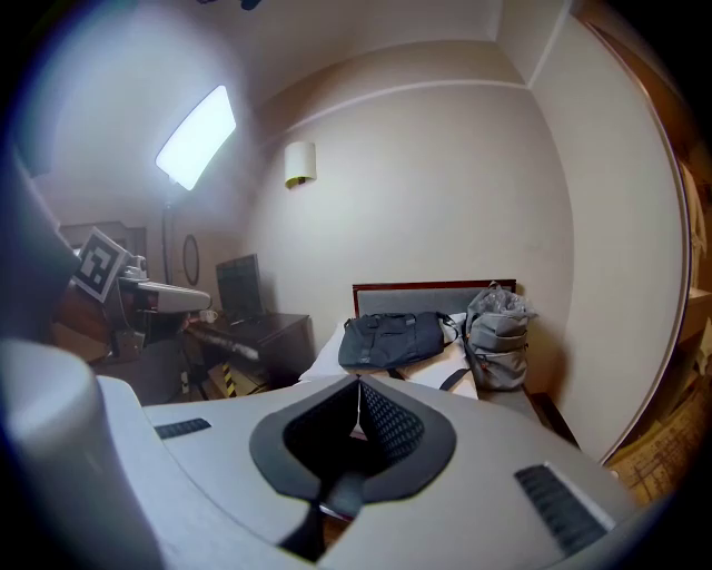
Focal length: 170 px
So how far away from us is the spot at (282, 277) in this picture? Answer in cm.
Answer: 125.2 centimeters.
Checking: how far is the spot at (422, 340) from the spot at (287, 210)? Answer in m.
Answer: 1.202 meters.
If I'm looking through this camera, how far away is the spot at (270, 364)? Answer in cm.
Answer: 91.9 centimeters.
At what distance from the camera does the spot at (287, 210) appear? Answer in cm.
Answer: 112.2 centimeters.
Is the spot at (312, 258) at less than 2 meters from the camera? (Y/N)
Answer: Y.
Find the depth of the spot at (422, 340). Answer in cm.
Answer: 60.9 centimeters.
